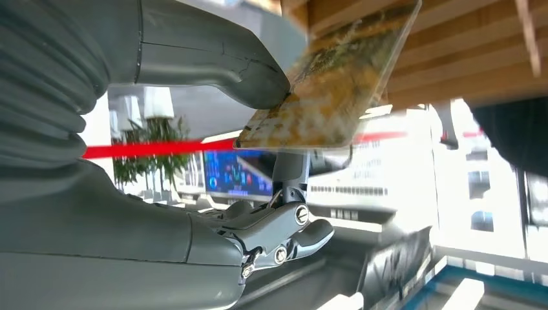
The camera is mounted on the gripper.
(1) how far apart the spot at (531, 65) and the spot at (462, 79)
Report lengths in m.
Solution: 0.037 m
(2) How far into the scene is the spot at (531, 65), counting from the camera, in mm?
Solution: 177 mm
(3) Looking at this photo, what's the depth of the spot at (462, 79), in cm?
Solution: 20.4 cm
